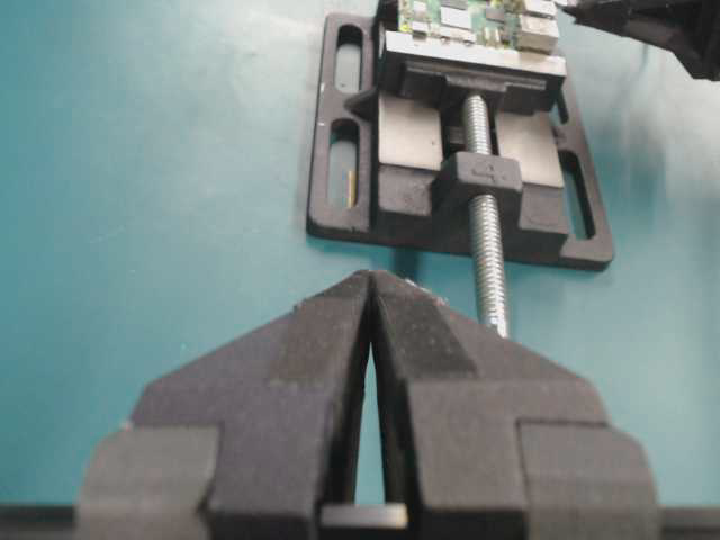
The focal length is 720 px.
How much extra distance from the camera does the spot at x=305, y=45 have compared with the spot at x=325, y=221 in millimetres?

108 millimetres

At what distance from the camera does the spot at x=74, y=200 appear in millimetres?

357 millimetres

Who's closer to the camera, the spot at x=84, y=185 or the spot at x=178, y=398?

the spot at x=178, y=398

